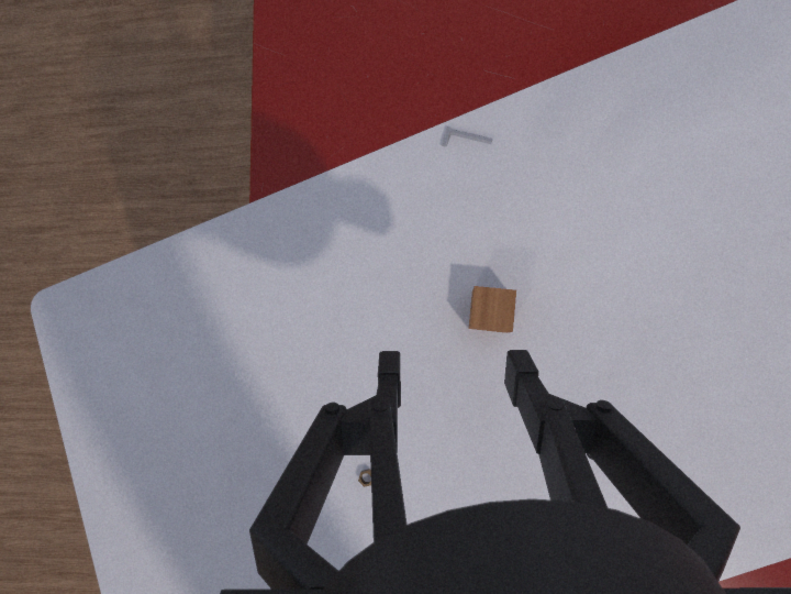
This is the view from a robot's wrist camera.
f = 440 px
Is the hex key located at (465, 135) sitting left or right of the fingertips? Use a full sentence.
With respect to the fingers, the hex key located at (465, 135) is located on the right.
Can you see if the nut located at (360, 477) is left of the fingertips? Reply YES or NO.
YES
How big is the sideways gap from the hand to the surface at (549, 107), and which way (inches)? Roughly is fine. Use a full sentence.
Centering the tool tip on the surface at (549, 107) calls for a sideways translation of 3 in to the right.
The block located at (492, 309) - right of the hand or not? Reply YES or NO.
YES
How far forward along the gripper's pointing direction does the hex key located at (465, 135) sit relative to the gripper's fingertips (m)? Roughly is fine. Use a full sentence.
Projected onto the approach axis, the distance from the fingertips to the hex key located at (465, 135) comes to 0.19 m.
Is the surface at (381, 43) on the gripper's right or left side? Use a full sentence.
To center on the surface at (381, 43), the arm must translate left.
